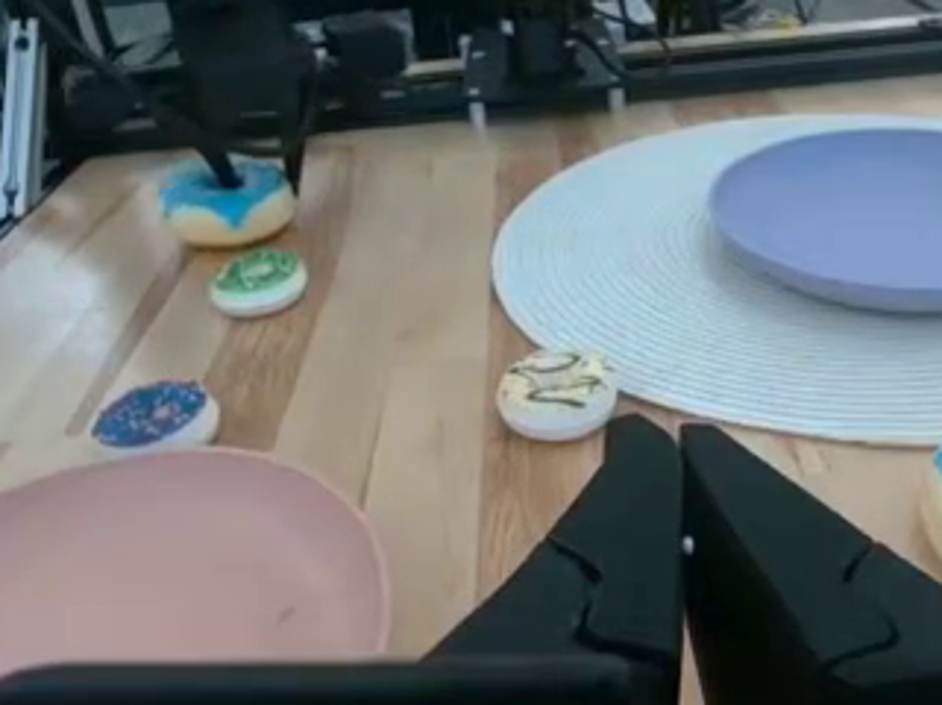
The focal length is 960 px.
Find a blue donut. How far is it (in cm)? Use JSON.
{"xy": [230, 204], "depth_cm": 55.0}
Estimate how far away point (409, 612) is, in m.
0.312
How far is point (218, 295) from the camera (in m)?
0.490
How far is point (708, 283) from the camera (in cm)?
48.3
